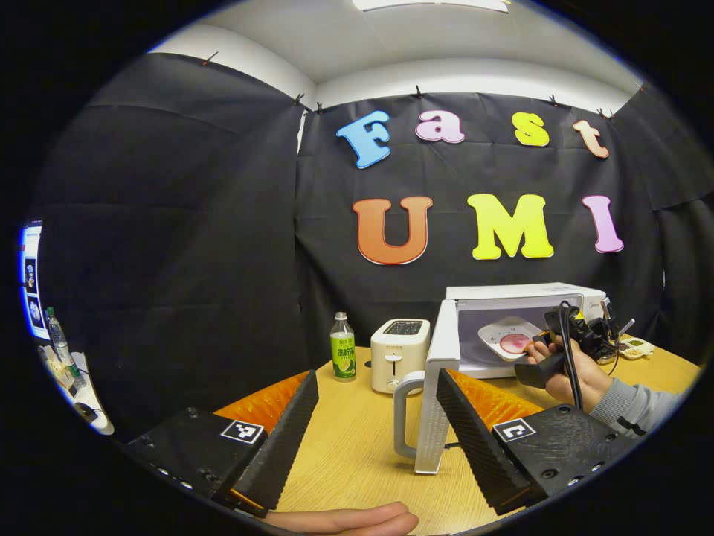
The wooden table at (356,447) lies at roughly 28.6 centimeters from the camera.
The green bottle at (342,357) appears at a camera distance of 53.0 centimeters.
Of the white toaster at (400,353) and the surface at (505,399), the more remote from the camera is the white toaster at (400,353).
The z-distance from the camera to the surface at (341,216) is 95.8 centimeters.
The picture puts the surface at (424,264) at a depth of 85.9 centimeters.
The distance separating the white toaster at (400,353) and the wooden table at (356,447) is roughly 23.5 centimeters.
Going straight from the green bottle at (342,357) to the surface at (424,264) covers 50.7 centimeters.
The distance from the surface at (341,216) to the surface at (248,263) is 42.5 centimeters.
